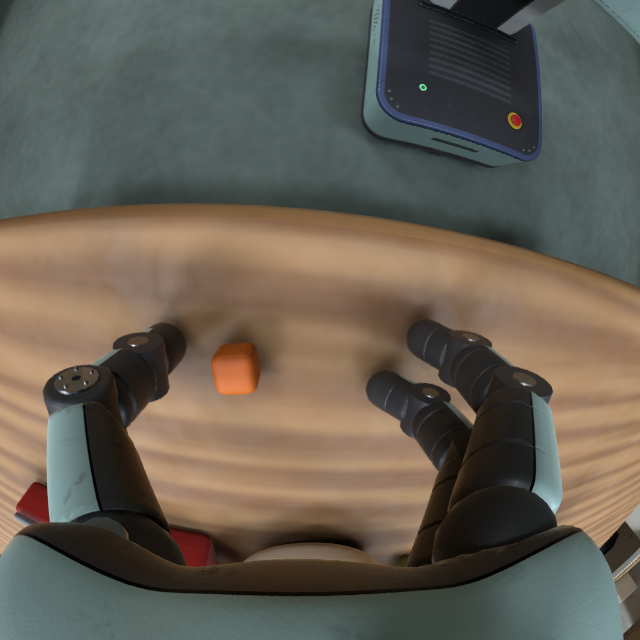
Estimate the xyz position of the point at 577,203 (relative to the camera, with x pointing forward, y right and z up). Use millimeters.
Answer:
(883, 1071, 485)

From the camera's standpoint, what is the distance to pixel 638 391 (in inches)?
8.23

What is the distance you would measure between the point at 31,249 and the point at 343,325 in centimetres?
20.3

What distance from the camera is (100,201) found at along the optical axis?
0.795 m

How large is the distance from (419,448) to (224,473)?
138 millimetres

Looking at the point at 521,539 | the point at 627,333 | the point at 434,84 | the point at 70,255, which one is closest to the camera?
the point at 521,539

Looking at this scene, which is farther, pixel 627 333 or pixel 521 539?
pixel 627 333

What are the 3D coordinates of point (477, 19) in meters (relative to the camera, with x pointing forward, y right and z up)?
(0.438, 0.411, 0.785)

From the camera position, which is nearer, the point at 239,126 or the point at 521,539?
the point at 521,539

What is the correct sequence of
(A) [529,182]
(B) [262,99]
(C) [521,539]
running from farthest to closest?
(A) [529,182], (B) [262,99], (C) [521,539]

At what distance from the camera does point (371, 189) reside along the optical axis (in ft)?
2.808

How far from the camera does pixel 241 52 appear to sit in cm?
67.5

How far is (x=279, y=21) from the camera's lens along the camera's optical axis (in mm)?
640

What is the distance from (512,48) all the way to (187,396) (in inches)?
41.47

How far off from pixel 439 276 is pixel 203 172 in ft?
2.897

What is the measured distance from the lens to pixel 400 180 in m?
0.850

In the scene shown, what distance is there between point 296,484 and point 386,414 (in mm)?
84

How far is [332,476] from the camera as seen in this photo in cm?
19.5

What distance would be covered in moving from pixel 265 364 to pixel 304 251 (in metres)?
0.064

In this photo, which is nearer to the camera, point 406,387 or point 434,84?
point 406,387

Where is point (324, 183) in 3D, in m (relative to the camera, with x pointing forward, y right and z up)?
(0.843, 0.013, 0.405)

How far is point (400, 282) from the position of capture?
152 millimetres

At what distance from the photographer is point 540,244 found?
93.7 centimetres
